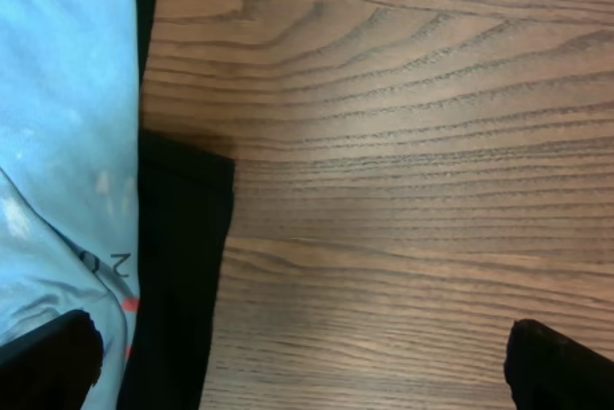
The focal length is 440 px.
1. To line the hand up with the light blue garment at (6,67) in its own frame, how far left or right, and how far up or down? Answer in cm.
13.9 centimetres left and 3.2 centimetres up.
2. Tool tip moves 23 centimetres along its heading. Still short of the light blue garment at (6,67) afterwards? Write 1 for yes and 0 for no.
0
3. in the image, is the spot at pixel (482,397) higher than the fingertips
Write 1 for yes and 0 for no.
0.
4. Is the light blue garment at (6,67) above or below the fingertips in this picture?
Above.
